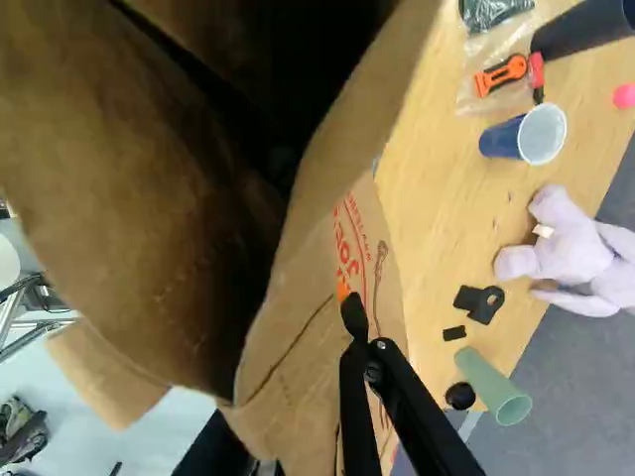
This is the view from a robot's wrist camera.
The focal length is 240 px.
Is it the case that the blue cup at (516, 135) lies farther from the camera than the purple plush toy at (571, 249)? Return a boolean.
False
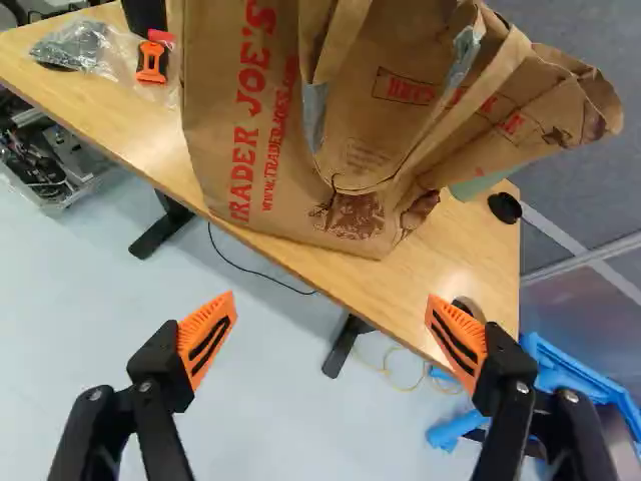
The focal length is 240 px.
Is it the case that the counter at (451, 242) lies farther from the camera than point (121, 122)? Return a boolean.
True
